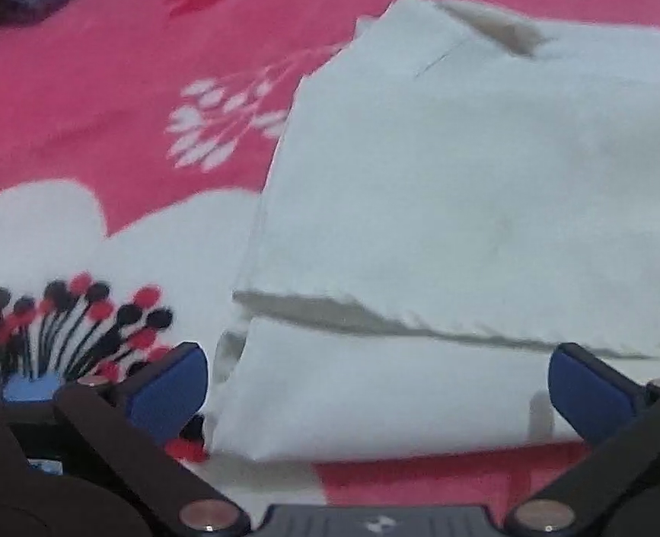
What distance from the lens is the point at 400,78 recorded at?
0.260 meters

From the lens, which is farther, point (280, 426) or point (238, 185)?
point (238, 185)

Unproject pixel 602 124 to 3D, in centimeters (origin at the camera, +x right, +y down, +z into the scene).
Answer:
(11.6, -6.0, 21.7)

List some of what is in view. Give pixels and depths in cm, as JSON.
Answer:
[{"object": "white garment", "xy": [563, 198], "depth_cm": 20.9}, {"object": "pink floral blanket", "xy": [68, 122], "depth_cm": 28.7}]

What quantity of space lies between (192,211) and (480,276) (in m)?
0.127

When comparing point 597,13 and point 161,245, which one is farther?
point 597,13

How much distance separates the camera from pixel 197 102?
0.292 m

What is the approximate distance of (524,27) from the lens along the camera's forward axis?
0.275 m

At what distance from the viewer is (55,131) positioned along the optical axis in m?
0.281

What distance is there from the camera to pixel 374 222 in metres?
0.203

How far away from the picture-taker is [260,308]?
0.189 m

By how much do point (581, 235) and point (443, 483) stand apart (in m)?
0.104

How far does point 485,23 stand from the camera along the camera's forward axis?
0.281 meters

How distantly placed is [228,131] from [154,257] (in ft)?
0.270

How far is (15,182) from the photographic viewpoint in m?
0.260

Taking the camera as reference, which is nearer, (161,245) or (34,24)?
(161,245)

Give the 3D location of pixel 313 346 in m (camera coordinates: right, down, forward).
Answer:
(-0.006, 0.025, 0.185)

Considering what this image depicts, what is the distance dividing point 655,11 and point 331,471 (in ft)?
1.305
